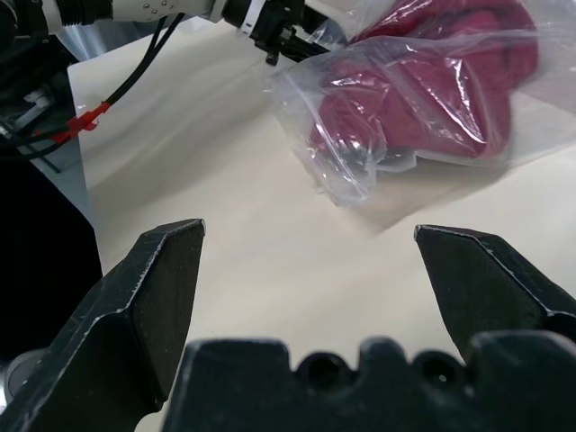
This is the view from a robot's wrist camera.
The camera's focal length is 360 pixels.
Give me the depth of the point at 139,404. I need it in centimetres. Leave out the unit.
6.5
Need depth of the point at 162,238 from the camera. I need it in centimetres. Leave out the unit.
7.4
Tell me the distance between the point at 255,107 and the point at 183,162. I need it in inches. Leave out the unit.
3.7
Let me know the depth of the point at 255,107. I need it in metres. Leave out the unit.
0.364
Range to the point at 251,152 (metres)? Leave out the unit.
0.319
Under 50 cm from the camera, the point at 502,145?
yes
